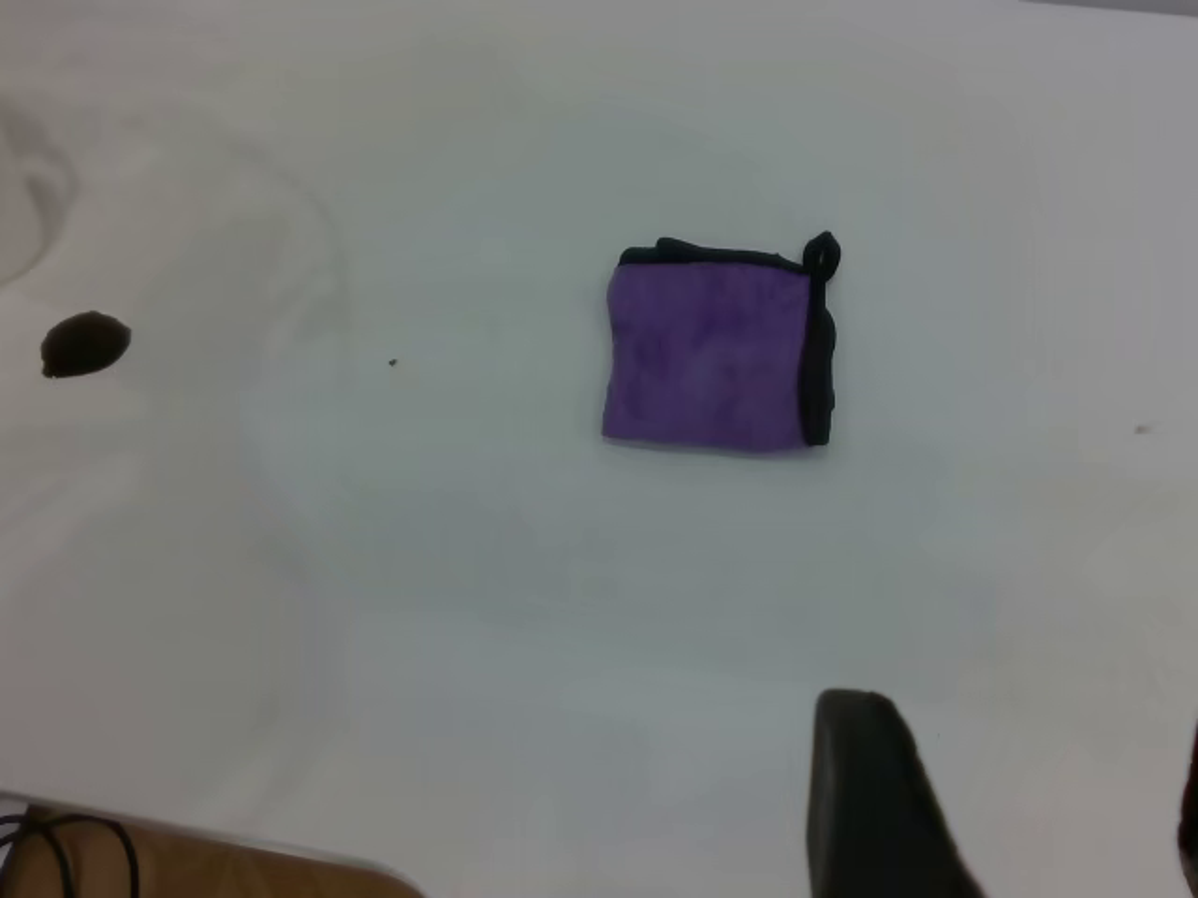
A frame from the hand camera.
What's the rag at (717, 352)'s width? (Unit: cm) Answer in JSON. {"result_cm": 11.3}
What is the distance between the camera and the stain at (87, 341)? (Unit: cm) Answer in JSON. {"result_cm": 60.4}
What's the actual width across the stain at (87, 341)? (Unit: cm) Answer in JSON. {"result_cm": 4.7}
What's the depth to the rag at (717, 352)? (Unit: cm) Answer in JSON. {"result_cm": 56.6}
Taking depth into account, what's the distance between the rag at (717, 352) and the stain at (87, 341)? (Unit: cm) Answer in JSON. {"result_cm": 33.0}
